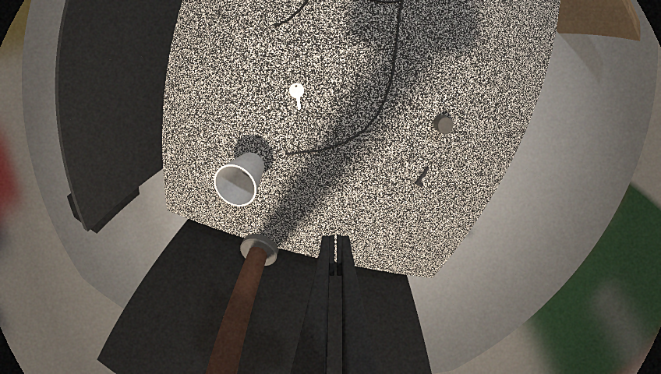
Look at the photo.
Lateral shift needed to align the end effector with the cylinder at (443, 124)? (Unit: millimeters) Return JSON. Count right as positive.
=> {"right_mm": 182}
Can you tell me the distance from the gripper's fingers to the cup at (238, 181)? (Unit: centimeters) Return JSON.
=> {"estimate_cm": 32.7}
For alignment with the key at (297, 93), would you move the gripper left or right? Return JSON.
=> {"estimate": "left"}
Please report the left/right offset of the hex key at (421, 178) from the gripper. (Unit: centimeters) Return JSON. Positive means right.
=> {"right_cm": 16.4}
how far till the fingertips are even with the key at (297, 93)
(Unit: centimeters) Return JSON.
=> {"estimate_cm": 28.5}
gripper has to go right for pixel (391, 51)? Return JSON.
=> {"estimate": true}
